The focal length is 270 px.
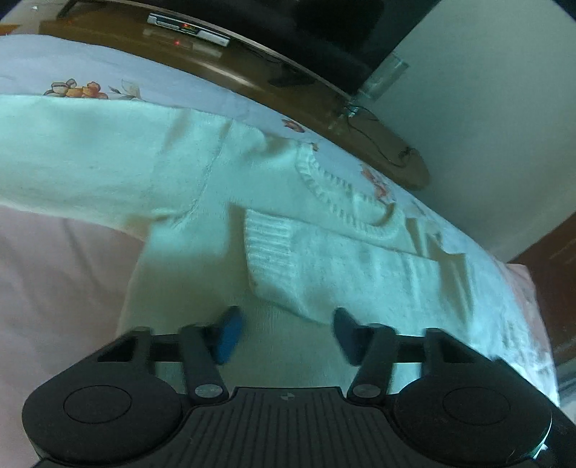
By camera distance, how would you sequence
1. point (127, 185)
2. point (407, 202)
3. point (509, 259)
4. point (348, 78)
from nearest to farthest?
point (127, 185), point (407, 202), point (348, 78), point (509, 259)

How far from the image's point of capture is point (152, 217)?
0.14 meters

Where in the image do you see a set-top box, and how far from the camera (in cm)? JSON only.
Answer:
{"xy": [187, 28], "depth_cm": 51.0}

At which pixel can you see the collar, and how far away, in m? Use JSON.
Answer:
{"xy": [334, 194], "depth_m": 0.260}

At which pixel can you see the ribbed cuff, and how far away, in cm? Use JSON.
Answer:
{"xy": [268, 241], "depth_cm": 17.3}

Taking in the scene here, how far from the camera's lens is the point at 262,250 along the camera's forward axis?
6.56 inches

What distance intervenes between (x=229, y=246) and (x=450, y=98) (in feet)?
3.73

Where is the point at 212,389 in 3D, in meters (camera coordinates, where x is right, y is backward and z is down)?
(-0.020, -0.061, 0.037)

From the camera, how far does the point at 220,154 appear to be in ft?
0.64

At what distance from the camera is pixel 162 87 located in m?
0.21

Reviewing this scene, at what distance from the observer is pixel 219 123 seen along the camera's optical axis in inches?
8.55

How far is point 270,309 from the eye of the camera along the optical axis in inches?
5.91

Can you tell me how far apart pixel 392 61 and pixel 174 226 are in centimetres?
88.4

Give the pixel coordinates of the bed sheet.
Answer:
(54,288)

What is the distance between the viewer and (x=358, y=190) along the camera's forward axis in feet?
0.98

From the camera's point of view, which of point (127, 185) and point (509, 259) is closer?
point (127, 185)

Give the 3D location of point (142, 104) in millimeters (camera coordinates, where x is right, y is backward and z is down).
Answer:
(-122, -178, -120)

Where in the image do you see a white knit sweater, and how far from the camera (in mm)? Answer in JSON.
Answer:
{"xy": [179, 172], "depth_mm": 163}

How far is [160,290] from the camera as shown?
0.12 m

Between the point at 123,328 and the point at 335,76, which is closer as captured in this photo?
the point at 123,328

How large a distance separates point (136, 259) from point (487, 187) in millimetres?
1546

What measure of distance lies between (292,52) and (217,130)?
1.871 feet
